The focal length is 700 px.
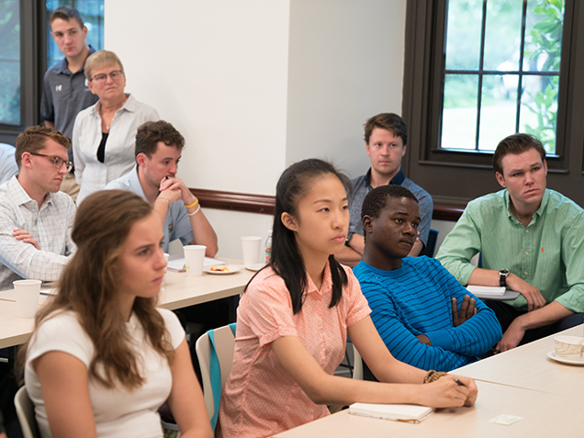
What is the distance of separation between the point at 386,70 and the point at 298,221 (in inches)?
111

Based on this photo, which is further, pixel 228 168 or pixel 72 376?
pixel 228 168

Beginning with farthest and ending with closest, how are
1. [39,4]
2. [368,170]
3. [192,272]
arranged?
[39,4], [368,170], [192,272]

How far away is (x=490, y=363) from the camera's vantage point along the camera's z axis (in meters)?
2.03

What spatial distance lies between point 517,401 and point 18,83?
5.03 meters

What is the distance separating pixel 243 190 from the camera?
14.0ft

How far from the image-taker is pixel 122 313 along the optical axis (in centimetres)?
159

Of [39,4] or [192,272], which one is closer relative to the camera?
[192,272]

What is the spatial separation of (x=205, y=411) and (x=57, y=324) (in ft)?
1.43

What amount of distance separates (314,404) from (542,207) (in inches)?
71.5

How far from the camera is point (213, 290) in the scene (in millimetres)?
2831

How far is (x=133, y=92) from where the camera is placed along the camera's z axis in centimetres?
464

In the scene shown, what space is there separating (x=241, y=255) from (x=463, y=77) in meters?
1.79

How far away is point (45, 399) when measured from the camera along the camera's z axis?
146 centimetres

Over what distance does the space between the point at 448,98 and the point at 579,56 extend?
2.71ft

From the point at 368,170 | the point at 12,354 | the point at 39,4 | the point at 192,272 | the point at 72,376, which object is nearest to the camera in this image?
the point at 72,376

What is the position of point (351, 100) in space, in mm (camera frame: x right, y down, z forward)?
(366, -731, 4339)

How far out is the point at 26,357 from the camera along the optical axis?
1.53 meters

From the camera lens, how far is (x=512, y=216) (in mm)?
3324

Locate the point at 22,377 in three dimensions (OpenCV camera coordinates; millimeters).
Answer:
(-657, 387, 1706)

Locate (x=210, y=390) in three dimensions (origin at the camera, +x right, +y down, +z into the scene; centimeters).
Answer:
(-22, 47, 193)

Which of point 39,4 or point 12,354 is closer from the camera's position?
point 12,354

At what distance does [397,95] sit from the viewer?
4592 mm
